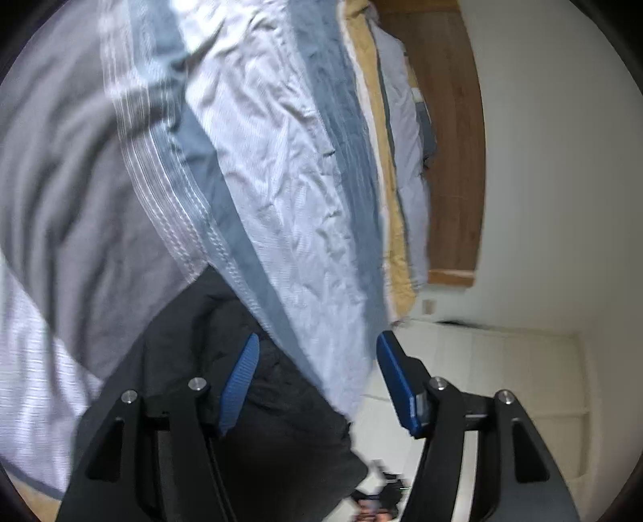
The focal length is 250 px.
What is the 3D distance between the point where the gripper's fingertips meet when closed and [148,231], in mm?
202

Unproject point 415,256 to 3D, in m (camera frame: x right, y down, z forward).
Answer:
(0.541, -0.077, 1.294)

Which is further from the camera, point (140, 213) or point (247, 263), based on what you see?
point (247, 263)

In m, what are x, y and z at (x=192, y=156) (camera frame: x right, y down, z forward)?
(-0.145, -0.132, 0.237)

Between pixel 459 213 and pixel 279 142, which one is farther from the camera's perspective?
pixel 459 213

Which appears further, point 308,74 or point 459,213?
point 459,213

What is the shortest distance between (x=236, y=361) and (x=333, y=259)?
52.0 centimetres

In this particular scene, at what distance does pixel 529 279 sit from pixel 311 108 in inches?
73.38

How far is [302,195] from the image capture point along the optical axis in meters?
0.449

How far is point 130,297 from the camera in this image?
192 millimetres

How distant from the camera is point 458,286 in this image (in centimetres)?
159.7

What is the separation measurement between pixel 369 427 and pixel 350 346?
1097 millimetres

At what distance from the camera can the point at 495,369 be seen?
1451 millimetres

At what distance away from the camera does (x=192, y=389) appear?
66 mm

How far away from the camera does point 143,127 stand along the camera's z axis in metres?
0.170

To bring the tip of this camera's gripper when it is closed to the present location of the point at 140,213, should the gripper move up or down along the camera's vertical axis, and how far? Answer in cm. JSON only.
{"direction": "up", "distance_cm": 9.2}

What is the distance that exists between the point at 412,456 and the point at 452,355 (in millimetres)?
877

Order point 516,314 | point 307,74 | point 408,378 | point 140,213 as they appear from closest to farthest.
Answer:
point 408,378 < point 140,213 < point 307,74 < point 516,314

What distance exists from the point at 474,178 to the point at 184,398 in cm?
152.9

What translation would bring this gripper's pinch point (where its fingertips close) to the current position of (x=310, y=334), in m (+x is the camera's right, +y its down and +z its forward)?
(-0.017, 0.106, 0.400)

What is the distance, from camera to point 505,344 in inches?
62.55

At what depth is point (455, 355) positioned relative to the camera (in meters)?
1.687

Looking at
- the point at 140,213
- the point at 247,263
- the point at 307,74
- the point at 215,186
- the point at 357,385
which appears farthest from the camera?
the point at 357,385

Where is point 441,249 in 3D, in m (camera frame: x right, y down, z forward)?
(0.826, -0.142, 1.500)

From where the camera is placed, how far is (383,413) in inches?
58.93

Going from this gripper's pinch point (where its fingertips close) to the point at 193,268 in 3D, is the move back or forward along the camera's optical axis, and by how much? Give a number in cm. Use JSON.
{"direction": "forward", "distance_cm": 13.3}

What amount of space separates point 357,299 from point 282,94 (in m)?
0.628
